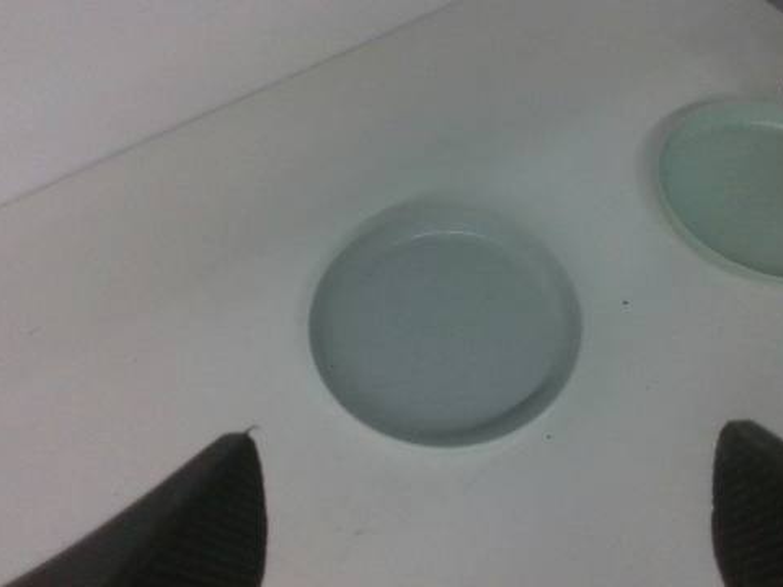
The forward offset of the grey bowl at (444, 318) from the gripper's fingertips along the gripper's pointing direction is 38.2 centimeters.
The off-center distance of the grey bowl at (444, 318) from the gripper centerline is 1.7 centimeters left.
